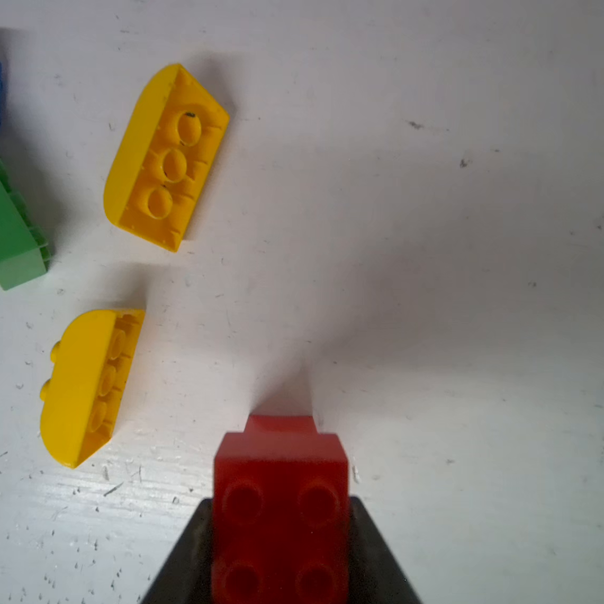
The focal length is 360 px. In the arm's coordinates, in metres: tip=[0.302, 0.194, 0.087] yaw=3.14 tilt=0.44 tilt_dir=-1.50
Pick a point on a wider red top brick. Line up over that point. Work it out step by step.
Wider red top brick: pixel (280, 528)
Spot straight below the gripper: (282, 517)
Error right in the image ≈ 0.001 m
Error up in the image ≈ 0.007 m (measured parallel to the ground, though from here the point appears below the landing spot)
Image right, in the arm's axes = (cos(yaw), sin(yaw)) = (cos(3.14), sin(3.14)) = (-1.000, 0.002)
Image up, in the arm's axes = (-sin(yaw), cos(yaw)) = (-0.002, -1.000)
Move = error right · image right + error up · image up = 0.001 · (-1.000, 0.002) + 0.007 · (-0.002, -1.000) = (-0.001, -0.007) m
Target = tip + move = (0.302, 0.194) + (-0.001, -0.007) = (0.301, 0.187) m
Length of the move = √((-0.001)² + (-0.007)²) = 0.007 m
Lined up before the move (within 0.02 m)? 0.007 < 0.02, so yes
